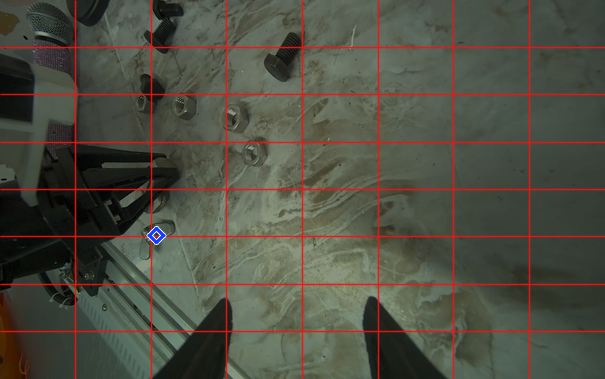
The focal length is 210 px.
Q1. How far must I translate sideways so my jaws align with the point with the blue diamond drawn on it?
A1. 17.2 centimetres to the left, more or less.

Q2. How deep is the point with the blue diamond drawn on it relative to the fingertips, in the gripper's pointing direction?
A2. Roughly 14.2 centimetres ahead of the tips.

